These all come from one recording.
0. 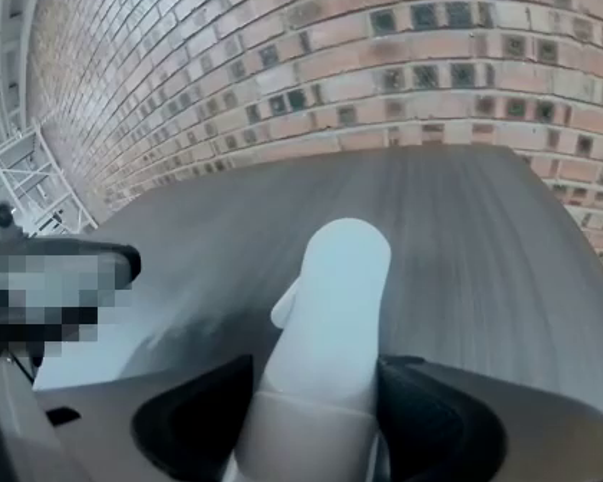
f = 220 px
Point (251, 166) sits 52.2 cm from the camera.
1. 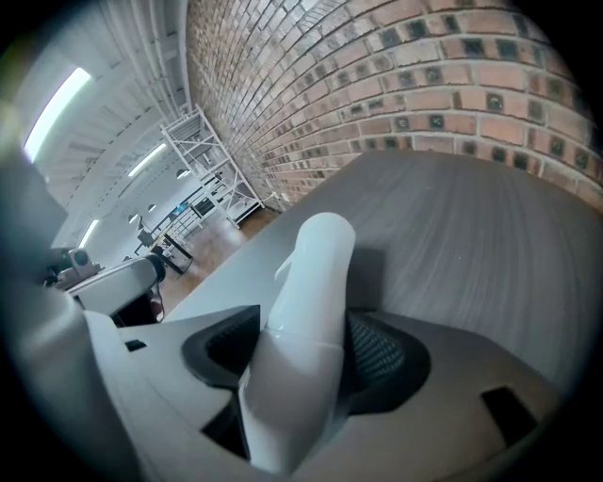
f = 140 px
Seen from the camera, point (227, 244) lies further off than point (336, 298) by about 201.6 cm.
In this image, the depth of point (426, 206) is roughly 14.4 cm.
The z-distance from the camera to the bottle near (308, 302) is 8.1 cm.
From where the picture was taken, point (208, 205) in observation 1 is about 407.1 cm away.
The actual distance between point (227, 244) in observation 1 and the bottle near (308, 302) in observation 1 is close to 233.8 cm.
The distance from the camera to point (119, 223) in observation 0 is 56.4 cm.
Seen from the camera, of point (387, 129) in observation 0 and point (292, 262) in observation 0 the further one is point (387, 129) in observation 0.
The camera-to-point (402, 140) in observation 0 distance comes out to 43.2 cm.
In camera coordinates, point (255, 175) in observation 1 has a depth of 169.1 cm.
